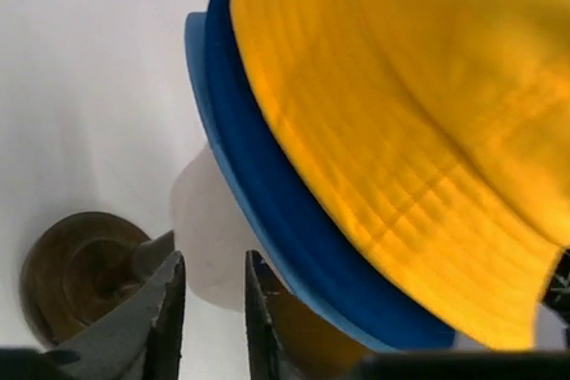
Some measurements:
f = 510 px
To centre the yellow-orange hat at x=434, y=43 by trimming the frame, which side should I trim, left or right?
Left

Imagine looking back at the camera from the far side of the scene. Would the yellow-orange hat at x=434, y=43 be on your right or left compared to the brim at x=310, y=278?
Left

